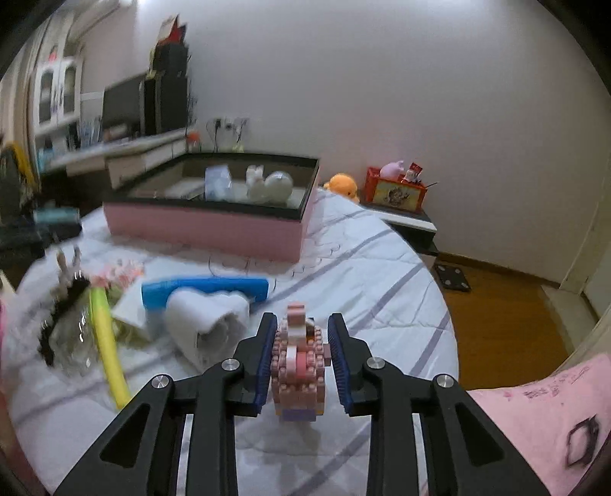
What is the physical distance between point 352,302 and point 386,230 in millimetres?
159

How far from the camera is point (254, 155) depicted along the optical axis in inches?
15.63

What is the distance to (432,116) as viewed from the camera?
100.9 cm

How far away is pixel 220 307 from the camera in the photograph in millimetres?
126

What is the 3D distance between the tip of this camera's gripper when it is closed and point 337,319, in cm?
2.8

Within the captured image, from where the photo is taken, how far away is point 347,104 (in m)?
1.068

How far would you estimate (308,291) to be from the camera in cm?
20.6

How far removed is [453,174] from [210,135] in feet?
5.087

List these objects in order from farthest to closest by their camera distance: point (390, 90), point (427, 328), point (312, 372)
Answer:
point (390, 90)
point (427, 328)
point (312, 372)

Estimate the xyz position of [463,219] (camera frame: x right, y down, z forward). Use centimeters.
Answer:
(114.4, -30.1, 134.5)

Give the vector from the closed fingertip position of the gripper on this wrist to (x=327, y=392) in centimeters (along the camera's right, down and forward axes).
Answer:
(1.6, 4.5, 0.2)

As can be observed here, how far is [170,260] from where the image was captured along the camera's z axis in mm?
223

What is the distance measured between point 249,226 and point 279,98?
4.075ft

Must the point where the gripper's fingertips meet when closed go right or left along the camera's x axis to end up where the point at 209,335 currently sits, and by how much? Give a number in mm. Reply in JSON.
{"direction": "left", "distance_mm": 57}

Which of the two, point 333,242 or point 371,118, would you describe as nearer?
point 333,242

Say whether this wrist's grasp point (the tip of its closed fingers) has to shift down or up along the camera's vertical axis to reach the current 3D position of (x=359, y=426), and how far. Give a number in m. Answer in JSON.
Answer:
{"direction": "down", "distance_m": 0.062}

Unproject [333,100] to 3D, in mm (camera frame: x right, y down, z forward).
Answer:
(179, -885, 1065)

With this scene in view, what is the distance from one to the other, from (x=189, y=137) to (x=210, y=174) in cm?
121.8

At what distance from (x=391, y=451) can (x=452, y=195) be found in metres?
1.640

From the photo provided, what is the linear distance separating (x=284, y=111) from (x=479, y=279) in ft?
5.936

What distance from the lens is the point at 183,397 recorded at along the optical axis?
0.201 ft

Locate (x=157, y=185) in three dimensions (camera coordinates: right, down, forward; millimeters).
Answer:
(-250, -134, 341)

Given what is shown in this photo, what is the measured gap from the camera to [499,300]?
1.259 meters

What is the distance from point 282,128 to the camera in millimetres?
1199

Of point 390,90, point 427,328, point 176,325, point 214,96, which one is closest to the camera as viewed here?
point 176,325

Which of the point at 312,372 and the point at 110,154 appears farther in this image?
the point at 110,154
